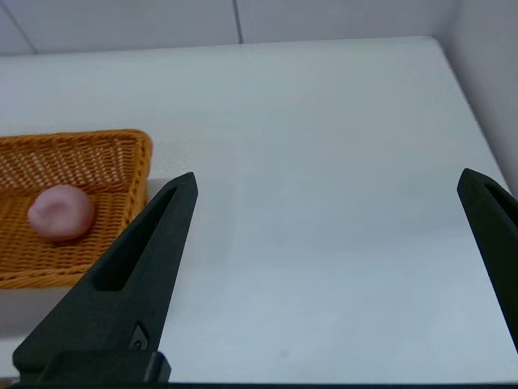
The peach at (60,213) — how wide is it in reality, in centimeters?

approximately 7.0 cm

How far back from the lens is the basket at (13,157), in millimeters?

approximately 444 mm

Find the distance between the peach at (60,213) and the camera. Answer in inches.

approximately 16.5 in

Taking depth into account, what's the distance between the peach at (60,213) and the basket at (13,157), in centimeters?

approximately 10.7 cm

